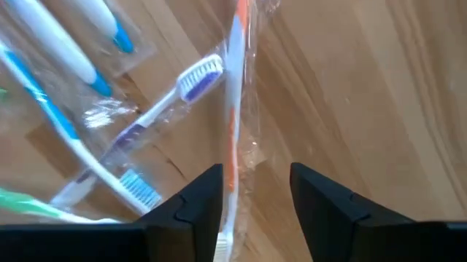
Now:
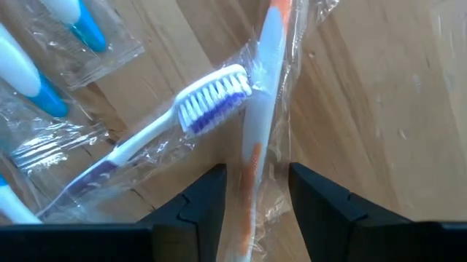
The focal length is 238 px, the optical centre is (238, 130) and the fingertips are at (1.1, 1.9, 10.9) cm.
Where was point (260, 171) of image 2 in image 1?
[235, 126]
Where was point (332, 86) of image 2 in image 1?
[286, 66]
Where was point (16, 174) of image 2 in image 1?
[84, 133]
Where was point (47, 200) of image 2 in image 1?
[103, 150]
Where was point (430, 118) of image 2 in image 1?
[367, 86]
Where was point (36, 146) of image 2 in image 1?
[94, 115]
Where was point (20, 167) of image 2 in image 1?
[86, 128]
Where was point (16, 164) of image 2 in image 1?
[84, 126]
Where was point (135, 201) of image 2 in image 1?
[155, 152]
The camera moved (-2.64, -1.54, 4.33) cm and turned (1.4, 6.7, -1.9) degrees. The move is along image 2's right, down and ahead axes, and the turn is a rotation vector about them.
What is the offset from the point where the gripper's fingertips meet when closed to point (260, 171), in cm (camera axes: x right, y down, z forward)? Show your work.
Match in image 1: (235, 126)
Lens distortion: small
Corrected for the turn = (235, 126) rotated by (-1.4, -6.7, 1.9) degrees = (207, 131)
Disparity in x = 207 - 260 = -53 px
Pixels from centre = 207 - 238 = -31 px
Depth = (focal length × move right - pixels from centre × move ahead) / disparity = (238 × (-2.64) - (-31) × 4.33) / (-53) = (-628.32 - (-134.23)) / (-53) = -494.09 / (-53) = 9.3 cm
Right of the camera = (x - centre x) × depth / focal length = (260 - 238) × 9.3 / 238 = 0.9 cm
Down from the camera = (y - centre y) × depth / focal length = (171 - 130) × 9.3 / 238 = 1.6 cm
Offset = (right, down, depth) - fingertips = (0.9, 1.6, 9.3) - (1.1, 1.9, 10.9) = (-0.2, -0.3, -1.6) cm
If I closed now, would that point be between the fingertips? yes
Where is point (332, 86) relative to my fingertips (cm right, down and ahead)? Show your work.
Match in image 1: (286, 66)
Lens distortion: small
Corrected for the turn = (286, 66) rotated by (-1.4, -6.7, 1.9) degrees = (259, 74)
Disparity in x = 259 - 332 = -73 px
Pixels from centre = 259 - 238 = 21 px
Depth = (focal length × move right - pixels from centre × move ahead) / disparity = (238 × (-2.64) - 21 × 4.33) / (-73) = (-628.32 - 90.93) / (-73) = -719.25 / (-73) = 9.9 cm
Right of the camera = (x - centre x) × depth / focal length = (332 - 238) × 9.9 / 238 = 3.9 cm
Down from the camera = (y - centre y) × depth / focal length = (86 - 130) × 9.9 / 238 = -1.8 cm
Offset = (right, down, depth) - fingertips = (3.9, -1.8, 9.9) - (1.1, 1.9, 10.9) = (2.8, -3.7, -1.0) cm
If I closed now, would that point be between the fingertips? no
